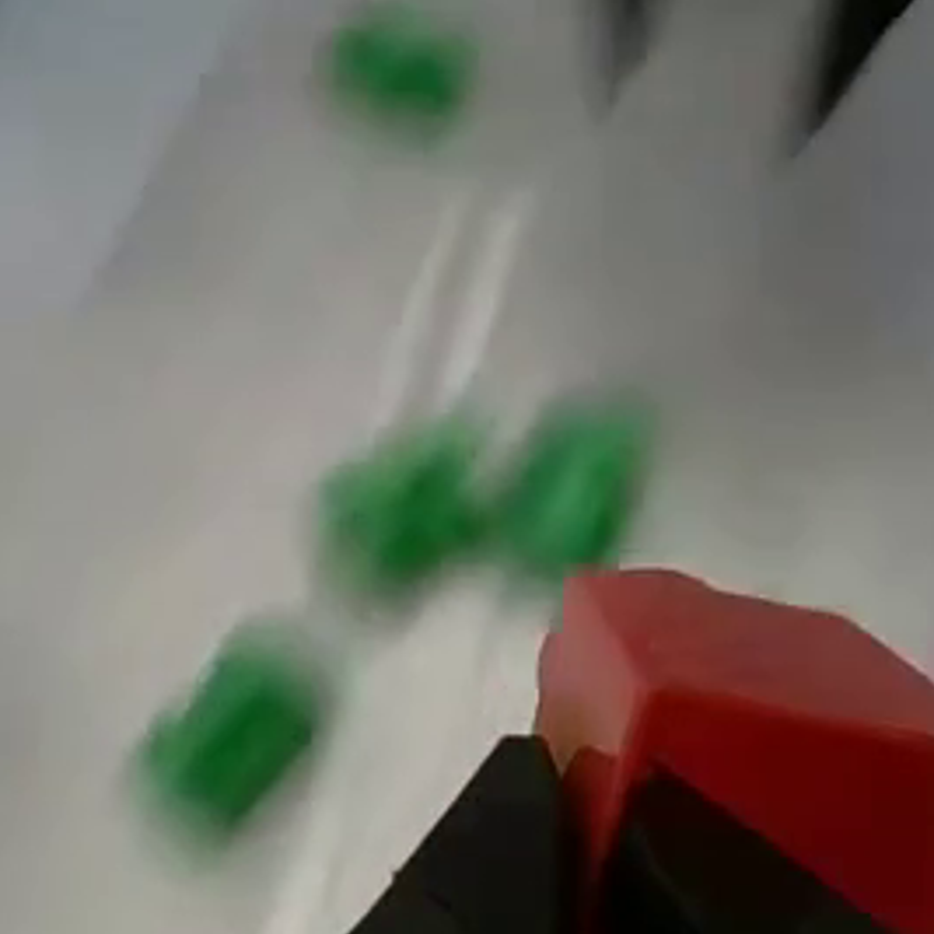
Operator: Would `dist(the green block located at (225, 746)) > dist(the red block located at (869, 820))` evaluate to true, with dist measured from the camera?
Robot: Yes
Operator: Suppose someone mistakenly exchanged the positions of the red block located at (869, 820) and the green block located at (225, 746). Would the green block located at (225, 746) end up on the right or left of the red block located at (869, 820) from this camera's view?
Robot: Right
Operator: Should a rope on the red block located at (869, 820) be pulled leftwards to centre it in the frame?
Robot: Yes
